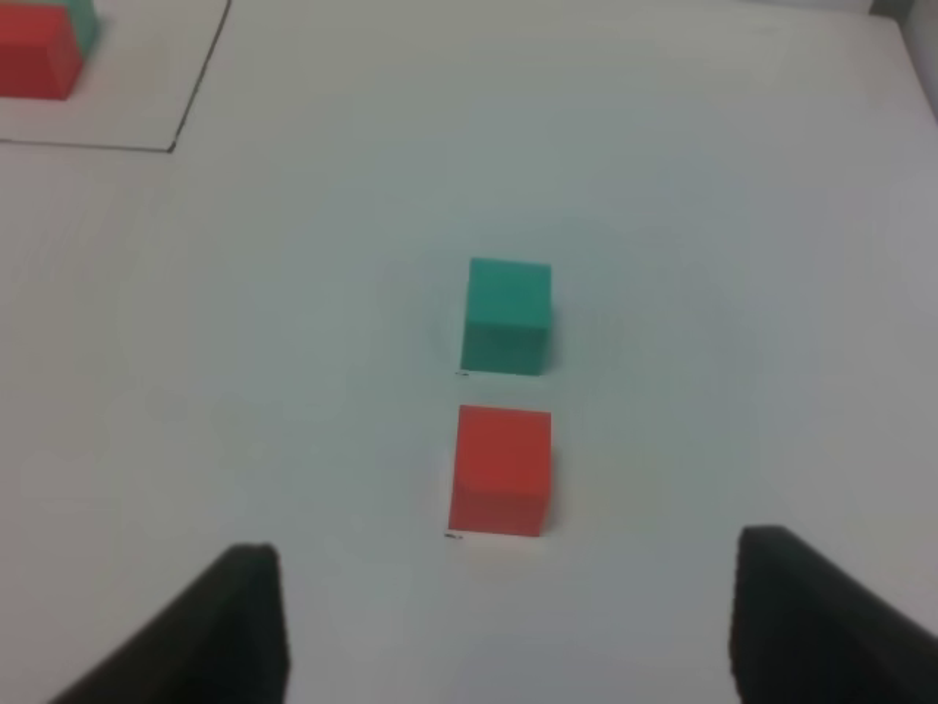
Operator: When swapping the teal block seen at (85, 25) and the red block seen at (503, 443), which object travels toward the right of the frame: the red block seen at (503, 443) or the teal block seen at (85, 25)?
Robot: the teal block
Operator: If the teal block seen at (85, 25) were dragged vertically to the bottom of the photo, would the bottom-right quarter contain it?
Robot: no
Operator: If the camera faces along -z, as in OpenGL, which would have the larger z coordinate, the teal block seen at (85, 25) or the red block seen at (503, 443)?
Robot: the red block
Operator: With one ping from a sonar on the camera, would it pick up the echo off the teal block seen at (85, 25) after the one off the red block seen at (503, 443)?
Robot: yes
